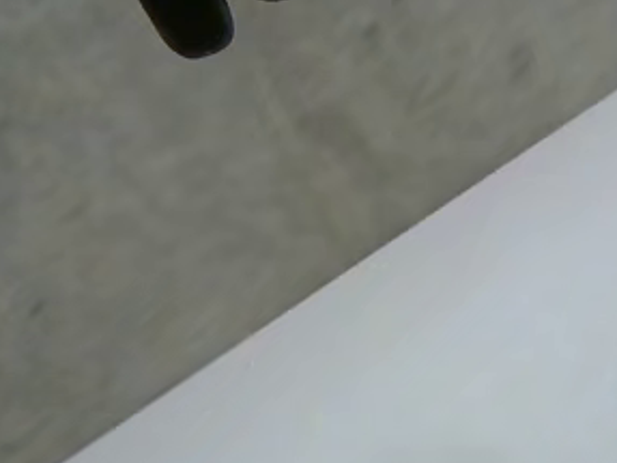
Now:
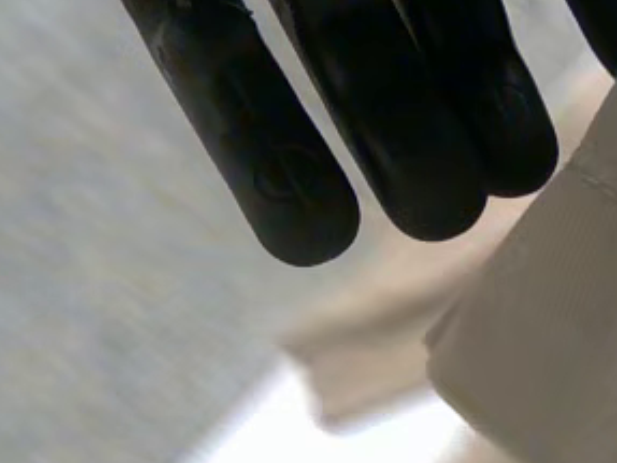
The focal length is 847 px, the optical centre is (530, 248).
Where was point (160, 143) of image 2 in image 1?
[156, 110]
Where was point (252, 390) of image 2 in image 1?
[194, 374]
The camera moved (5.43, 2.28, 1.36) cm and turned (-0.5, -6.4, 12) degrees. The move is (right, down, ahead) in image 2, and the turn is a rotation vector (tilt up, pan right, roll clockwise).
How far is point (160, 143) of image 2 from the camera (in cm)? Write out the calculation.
Same point in image 1: (156, 110)
Lens distortion: small
With the camera's turn undone = (156, 110) rotated by (0.5, 6.4, -12) degrees = (243, 176)
Parallax in x = 243 - 160 = 83 px
Pixels from centre = 243 - 530 = -287 px
Depth = (focal length * move right - pixels from centre * move ahead) / parallax = (847 * 5.43 - (-287) * 1.36) / 83 = (4599.21 - (-390.32)) / 83 = 4989.53 / 83 = 60.1 cm
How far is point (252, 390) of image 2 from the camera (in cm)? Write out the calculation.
Same point in image 1: (194, 374)
Lens distortion: small
With the camera's turn undone = (194, 374) rotated by (0.5, 6.4, -12) degrees = (330, 417)
Parallax in x = 330 - 252 = 78 px
Pixels from centre = 330 - 530 = -200 px
Depth = (focal length * move right - pixels from centre * move ahead) / parallax = (847 * 5.43 - (-200) * 1.36) / 78 = (4599.21 - (-272)) / 78 = 4871.21 / 78 = 62.5 cm
